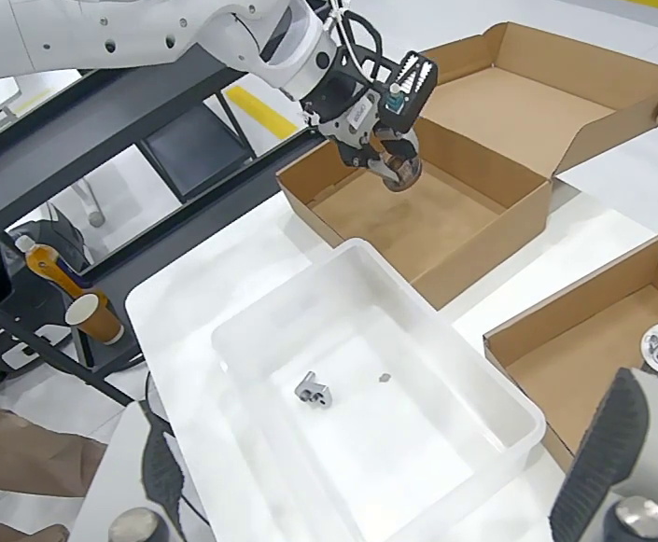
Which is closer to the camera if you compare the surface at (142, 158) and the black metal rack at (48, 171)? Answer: The black metal rack at (48, 171).
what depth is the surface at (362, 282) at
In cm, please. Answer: 54.5 cm.
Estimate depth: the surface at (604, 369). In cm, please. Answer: 39.1 cm.
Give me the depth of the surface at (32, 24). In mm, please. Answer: 412 mm.
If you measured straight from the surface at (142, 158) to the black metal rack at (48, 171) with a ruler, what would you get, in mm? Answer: 1744 mm.
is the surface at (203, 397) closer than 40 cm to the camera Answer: No.
